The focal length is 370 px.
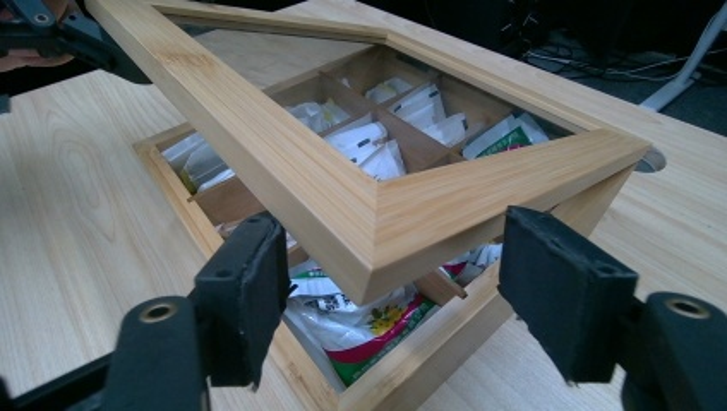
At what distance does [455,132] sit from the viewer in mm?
295

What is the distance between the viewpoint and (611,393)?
203 millimetres

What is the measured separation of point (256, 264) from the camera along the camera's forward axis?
0.071m

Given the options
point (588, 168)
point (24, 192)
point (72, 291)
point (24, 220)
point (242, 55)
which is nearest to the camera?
point (588, 168)

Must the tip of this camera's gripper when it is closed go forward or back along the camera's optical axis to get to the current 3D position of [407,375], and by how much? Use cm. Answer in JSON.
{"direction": "forward", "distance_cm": 2.5}

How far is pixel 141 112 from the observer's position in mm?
412

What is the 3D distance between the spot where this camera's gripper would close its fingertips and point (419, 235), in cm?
2.7

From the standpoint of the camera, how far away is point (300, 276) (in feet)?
0.586

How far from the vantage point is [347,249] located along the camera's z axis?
0.251 ft

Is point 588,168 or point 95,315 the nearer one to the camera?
point 588,168

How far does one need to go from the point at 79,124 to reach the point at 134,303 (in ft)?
0.868

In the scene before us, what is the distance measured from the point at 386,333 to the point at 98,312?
0.659 feet

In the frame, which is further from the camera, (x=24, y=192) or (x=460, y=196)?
(x=24, y=192)

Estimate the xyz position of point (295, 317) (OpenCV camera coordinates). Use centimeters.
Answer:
(-3.1, 5.2, 17.4)

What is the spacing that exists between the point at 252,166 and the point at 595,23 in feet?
6.212

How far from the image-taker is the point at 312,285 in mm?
176

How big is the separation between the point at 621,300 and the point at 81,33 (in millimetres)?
232

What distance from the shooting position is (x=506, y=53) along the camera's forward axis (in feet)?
5.692

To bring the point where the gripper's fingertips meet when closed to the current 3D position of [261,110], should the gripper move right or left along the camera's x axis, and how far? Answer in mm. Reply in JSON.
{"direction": "left", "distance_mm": 42}

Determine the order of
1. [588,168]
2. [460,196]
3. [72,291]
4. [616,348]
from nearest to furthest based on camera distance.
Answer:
[616,348] < [460,196] < [588,168] < [72,291]

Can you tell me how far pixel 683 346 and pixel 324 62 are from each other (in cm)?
28.8

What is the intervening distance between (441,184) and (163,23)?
0.544ft

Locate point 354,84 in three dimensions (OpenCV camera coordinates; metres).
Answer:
(-0.007, -0.108, 0.328)

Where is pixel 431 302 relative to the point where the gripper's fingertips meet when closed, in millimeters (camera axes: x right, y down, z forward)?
(26, 41, 78)

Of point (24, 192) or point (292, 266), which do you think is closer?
point (292, 266)

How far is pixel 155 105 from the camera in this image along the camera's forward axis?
16.62 inches

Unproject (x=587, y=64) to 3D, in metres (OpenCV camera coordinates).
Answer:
(1.068, -0.677, 1.751)
